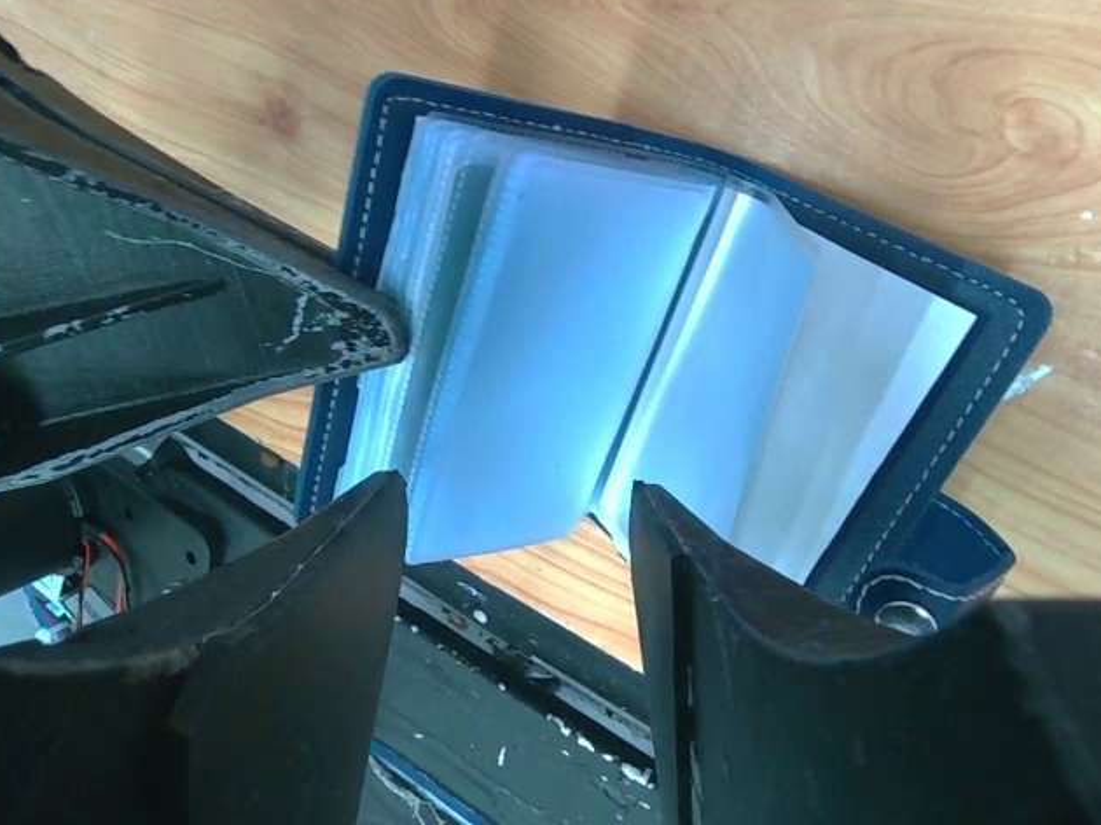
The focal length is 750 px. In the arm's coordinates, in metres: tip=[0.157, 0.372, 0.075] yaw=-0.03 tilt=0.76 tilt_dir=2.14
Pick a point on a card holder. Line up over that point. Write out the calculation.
Card holder: pixel (689, 331)
Spot straight below the gripper: (559, 463)
Error right in the image ≈ 0.021 m
Error up in the image ≈ 0.028 m
Image right, in the arm's axes = (cos(yaw), sin(yaw)) = (cos(-0.03), sin(-0.03)) = (1.000, -0.030)
Image up, in the arm's axes = (-sin(yaw), cos(yaw)) = (0.030, 1.000)
Move = error right · image right + error up · image up = 0.021 · (1.000, -0.030) + 0.028 · (0.030, 1.000) = (0.022, 0.027) m
New position = tip + move = (0.157, 0.372) + (0.022, 0.027) = (0.179, 0.399) m
Length of the move = √(0.022² + 0.027²) = 0.035 m
Lined up already (within 0.02 m)? 0.035 ≥ 0.02, so no
